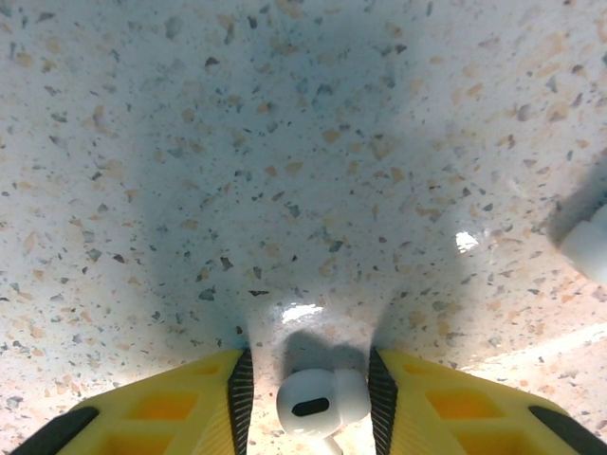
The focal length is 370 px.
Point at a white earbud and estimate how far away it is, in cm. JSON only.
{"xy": [318, 404], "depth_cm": 8.2}
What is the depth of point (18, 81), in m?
0.068
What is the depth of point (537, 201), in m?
0.072
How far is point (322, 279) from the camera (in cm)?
8.2
